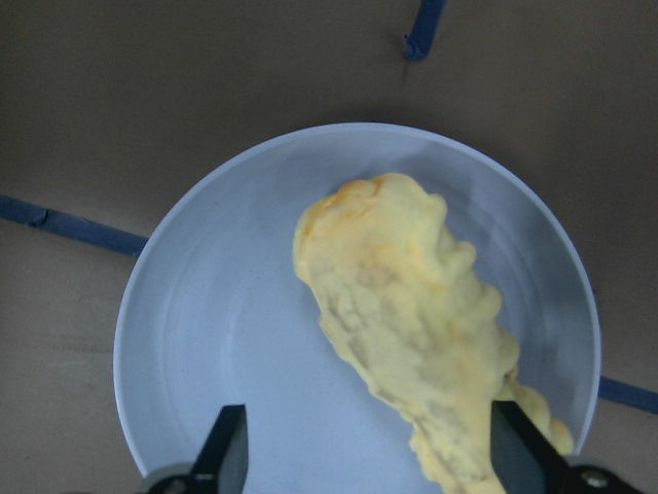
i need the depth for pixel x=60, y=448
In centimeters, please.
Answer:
About 22.2 centimeters from the camera.
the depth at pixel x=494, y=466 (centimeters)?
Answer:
Looks like 15.6 centimeters.
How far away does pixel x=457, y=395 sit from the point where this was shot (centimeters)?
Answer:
That's 17.2 centimeters.
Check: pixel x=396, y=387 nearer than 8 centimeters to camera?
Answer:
No
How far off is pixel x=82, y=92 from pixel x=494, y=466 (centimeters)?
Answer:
I'd say 21.9 centimeters.
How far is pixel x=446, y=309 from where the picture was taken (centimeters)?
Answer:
17.0 centimeters or so.
